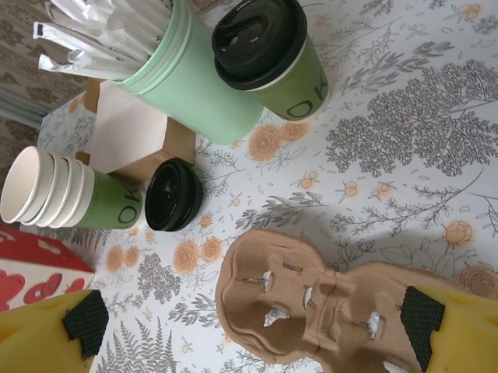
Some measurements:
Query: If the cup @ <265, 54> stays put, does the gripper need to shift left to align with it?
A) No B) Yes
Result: A
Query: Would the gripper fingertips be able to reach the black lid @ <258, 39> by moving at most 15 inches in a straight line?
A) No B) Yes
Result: B
